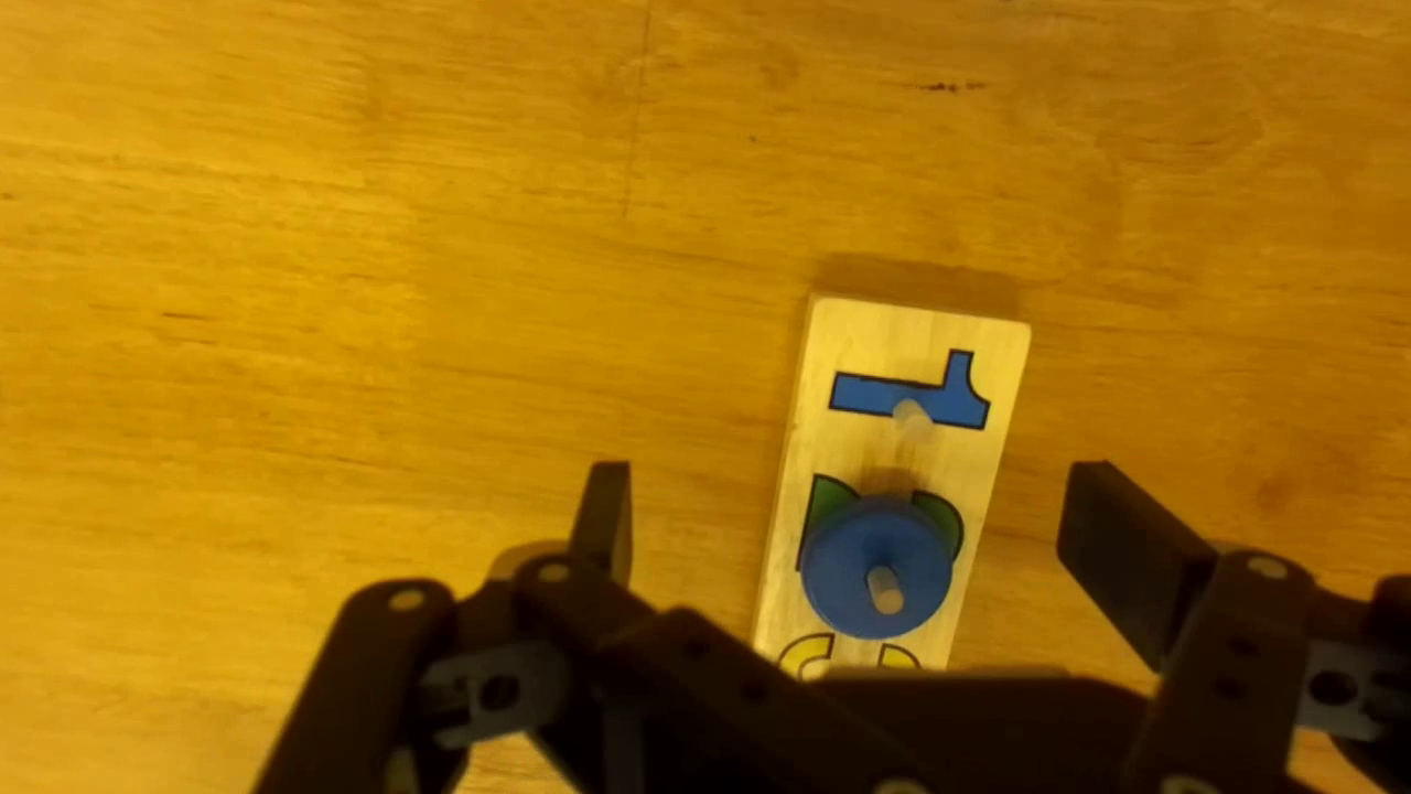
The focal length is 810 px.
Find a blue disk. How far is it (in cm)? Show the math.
Position in the image: (844, 580)
Opposite edges: (821, 617), (929, 520)
Size in pixels = √((929 - 821)² + (617 - 520)²) = 145 px
Real size ≈ 3.9 cm
Depth = focal length × real size / size in pixels = 810 × 3.9 / 145 = 21.8 cm
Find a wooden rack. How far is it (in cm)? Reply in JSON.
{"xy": [881, 331], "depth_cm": 20.3}
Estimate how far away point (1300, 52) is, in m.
0.188
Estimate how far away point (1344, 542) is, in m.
0.222
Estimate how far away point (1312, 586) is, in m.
0.114
